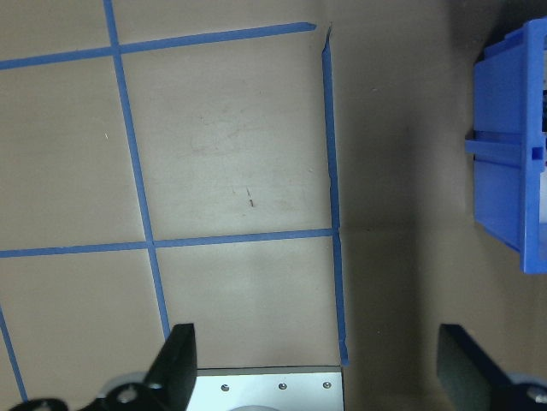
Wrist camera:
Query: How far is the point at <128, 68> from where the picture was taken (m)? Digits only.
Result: 0.461
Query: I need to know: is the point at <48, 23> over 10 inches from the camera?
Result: Yes.
